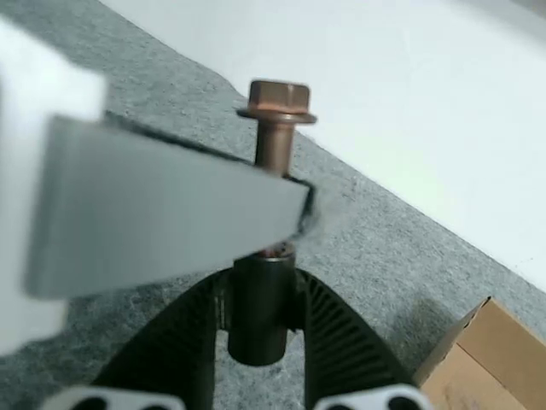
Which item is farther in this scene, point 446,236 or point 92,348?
point 446,236

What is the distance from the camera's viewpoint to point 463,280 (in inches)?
14.61

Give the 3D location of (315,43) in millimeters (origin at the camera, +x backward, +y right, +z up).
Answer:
(-433, 36, 181)

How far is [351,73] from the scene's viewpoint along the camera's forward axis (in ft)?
1.40

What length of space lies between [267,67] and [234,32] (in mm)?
60

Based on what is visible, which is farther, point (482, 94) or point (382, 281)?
point (482, 94)

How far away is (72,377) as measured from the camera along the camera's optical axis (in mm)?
180

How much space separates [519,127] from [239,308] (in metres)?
0.37

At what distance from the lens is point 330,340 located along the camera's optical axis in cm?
9.3

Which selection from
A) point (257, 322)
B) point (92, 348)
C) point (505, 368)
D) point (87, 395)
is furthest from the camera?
point (505, 368)

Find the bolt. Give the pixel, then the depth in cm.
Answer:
(278, 124), 9.7 cm

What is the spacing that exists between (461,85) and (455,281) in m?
0.19

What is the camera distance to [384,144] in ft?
1.44

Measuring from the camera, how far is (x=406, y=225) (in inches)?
16.17

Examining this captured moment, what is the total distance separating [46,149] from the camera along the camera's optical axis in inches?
1.56

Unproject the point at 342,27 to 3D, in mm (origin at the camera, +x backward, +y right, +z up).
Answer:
(-414, 63, 190)

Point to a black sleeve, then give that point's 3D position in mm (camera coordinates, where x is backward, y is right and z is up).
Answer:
(258, 312), at (-112, -7, -31)

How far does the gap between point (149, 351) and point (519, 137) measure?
15.90 inches

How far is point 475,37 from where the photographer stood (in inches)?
14.33
